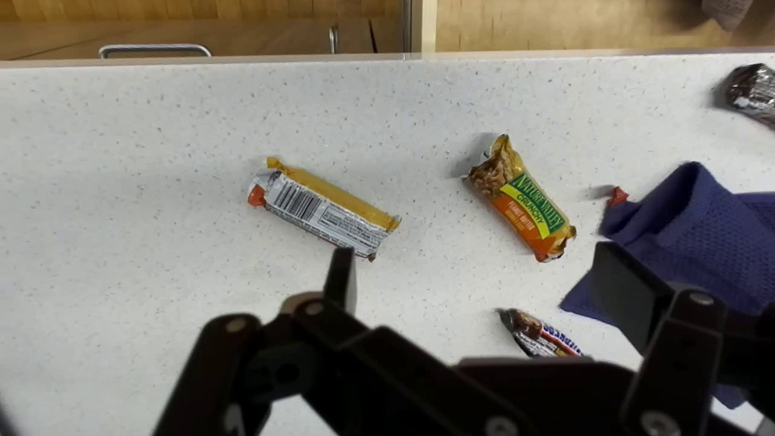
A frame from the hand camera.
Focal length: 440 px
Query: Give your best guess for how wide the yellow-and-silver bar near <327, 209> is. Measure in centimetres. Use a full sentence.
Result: To fit around the yellow-and-silver bar near <327, 209>, the fingers should spread 4.3 centimetres.
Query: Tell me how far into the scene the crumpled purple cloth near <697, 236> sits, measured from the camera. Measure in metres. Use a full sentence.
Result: The estimated depth of the crumpled purple cloth near <697, 236> from the camera is 0.370 metres.
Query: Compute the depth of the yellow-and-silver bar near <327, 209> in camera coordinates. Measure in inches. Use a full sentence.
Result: From the viewpoint of this photo, the yellow-and-silver bar near <327, 209> is 13.9 inches away.
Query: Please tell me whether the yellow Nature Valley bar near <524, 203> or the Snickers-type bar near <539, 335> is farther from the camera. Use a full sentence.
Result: Between the yellow Nature Valley bar near <524, 203> and the Snickers-type bar near <539, 335>, the more distant from the lens is the Snickers-type bar.
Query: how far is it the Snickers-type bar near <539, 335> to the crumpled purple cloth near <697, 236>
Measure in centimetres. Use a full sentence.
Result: distance from the Snickers-type bar near <539, 335> to the crumpled purple cloth near <697, 236> is roughly 16.3 centimetres
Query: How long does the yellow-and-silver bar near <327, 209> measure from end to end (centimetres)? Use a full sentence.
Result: Measured end to end, the yellow-and-silver bar near <327, 209> is approximately 11.7 centimetres.
